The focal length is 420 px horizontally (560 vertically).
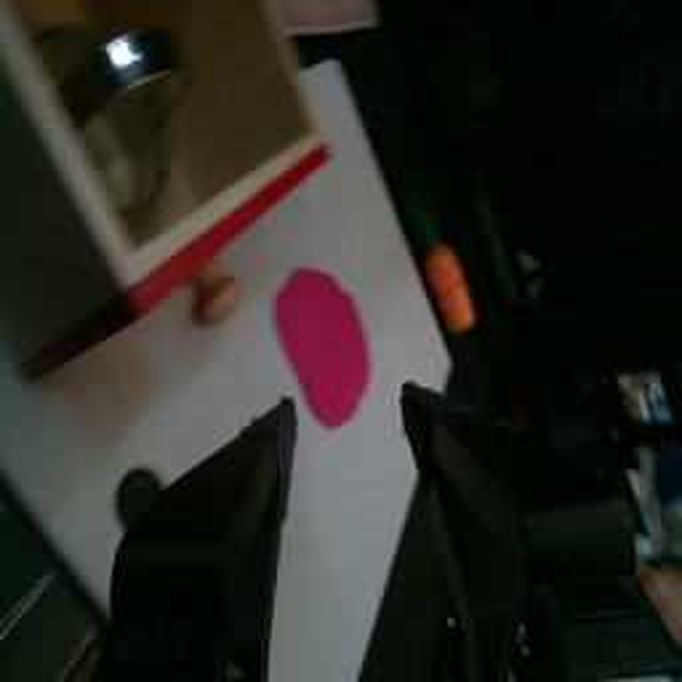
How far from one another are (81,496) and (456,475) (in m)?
0.14

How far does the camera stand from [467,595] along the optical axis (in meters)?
0.10

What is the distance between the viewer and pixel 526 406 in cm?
63.8

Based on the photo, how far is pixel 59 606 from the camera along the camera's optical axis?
0.450 feet

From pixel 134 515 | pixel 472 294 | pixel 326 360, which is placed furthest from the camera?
pixel 472 294

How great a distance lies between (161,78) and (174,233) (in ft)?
0.21

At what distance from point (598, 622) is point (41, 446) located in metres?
0.17

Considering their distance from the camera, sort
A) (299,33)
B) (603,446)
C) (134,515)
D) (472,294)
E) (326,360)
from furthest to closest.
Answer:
(603,446) → (472,294) → (299,33) → (326,360) → (134,515)

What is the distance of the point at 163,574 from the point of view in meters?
0.07

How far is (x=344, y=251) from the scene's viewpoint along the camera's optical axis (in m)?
0.32

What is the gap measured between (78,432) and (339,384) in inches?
6.30

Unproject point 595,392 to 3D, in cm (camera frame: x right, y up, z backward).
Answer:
(40.9, -6.2, -66.2)

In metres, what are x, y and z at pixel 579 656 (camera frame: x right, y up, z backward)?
(0.037, -0.036, -0.063)

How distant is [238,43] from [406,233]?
265mm

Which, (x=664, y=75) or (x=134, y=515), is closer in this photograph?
(x=134, y=515)

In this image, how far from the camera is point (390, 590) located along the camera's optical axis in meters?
0.29

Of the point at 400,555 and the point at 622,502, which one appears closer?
the point at 622,502

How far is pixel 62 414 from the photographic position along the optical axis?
0.502 ft

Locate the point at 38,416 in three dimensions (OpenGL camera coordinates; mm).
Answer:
(-108, -20, -147)

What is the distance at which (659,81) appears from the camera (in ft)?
1.78

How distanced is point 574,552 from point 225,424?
16.8cm

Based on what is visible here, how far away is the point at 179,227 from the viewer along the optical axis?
0.347 feet
